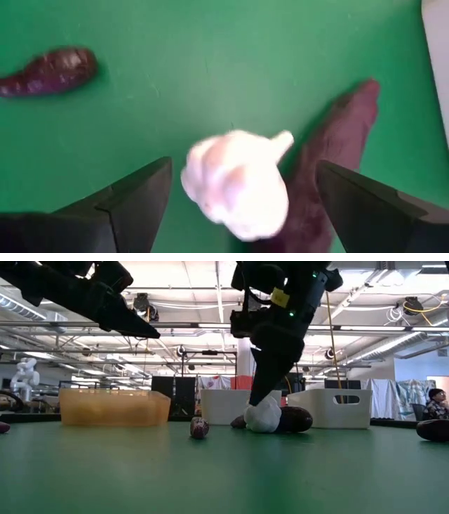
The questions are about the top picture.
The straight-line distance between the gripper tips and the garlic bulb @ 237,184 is 0.6 in.
